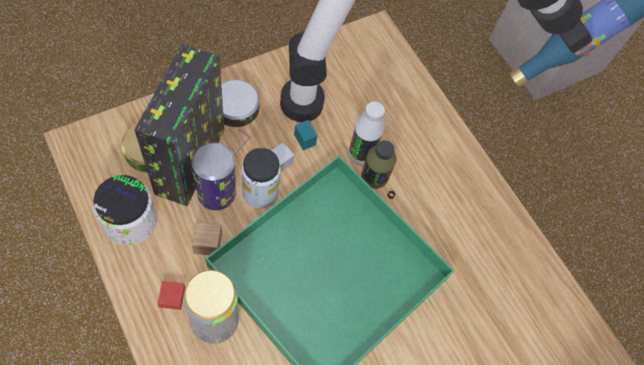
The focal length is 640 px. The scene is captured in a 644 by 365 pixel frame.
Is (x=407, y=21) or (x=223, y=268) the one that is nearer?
(x=223, y=268)

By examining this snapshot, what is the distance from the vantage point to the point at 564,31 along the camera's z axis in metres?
0.965

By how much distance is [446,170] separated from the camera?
3.808 ft

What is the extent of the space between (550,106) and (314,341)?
5.420ft

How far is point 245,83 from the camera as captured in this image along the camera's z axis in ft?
3.802

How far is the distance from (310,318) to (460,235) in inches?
11.81

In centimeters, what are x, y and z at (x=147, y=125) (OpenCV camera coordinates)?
(-24.5, -8.0, 89.6)

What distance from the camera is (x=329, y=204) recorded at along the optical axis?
3.622 feet

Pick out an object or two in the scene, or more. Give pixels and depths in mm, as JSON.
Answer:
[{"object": "block", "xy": [171, 295], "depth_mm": 989}, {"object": "bottle", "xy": [379, 164], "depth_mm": 1062}, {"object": "can", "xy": [214, 176], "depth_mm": 974}]

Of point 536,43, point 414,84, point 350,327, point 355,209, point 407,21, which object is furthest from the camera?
point 407,21

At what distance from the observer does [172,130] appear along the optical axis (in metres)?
0.897

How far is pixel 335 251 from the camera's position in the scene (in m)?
1.066

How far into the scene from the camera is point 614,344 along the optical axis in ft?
3.436

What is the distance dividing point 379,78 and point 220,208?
1.334ft

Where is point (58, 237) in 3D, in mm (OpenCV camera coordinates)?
(-790, 165, 1920)

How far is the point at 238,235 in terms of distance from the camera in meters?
1.027

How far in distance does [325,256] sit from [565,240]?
1295 millimetres

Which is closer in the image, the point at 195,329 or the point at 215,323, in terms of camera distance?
the point at 215,323
